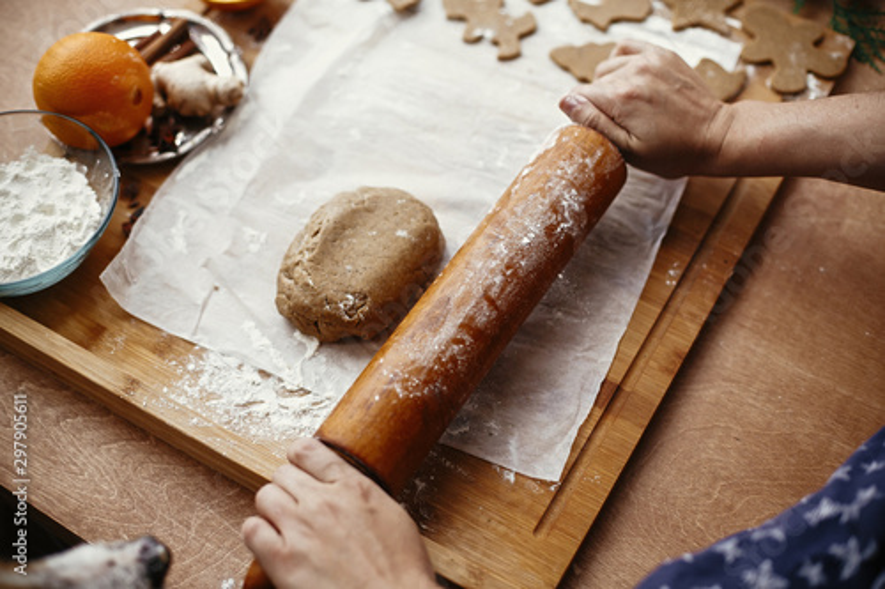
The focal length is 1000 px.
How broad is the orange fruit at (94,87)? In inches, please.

3.1

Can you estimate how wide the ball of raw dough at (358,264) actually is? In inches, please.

4.6

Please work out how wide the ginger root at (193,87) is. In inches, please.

1.8

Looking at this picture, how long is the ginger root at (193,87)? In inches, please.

2.6

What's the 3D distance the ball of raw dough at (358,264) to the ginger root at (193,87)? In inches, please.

7.5

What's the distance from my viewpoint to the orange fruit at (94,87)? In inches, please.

26.6

